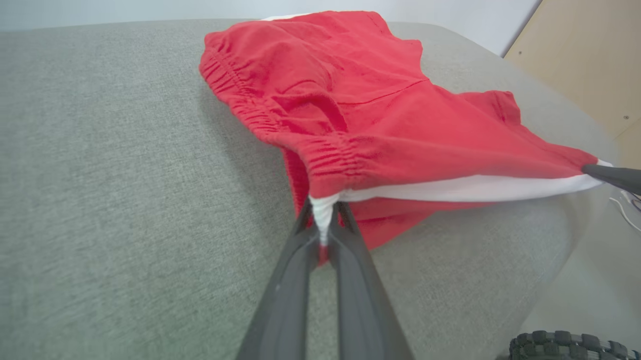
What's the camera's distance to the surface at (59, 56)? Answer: The surface at (59, 56) sits about 19.8 centimeters away.
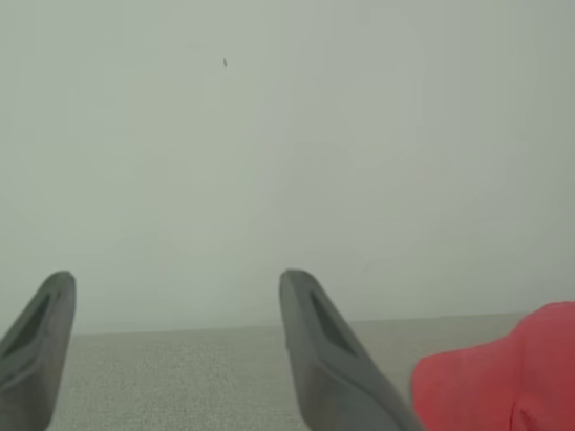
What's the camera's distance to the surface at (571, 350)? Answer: The surface at (571, 350) sits about 30.7 centimeters away.
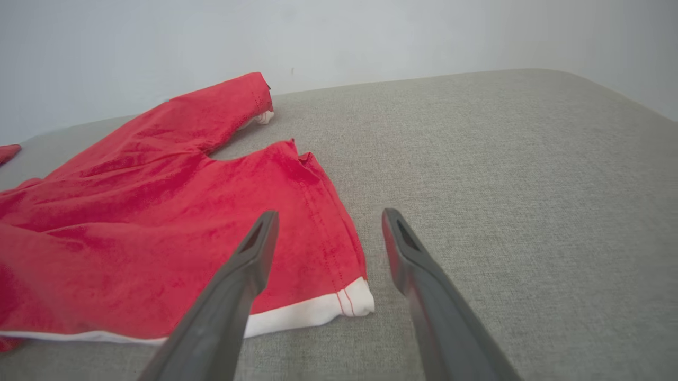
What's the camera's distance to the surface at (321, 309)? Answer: The surface at (321, 309) sits about 14.3 centimeters away.
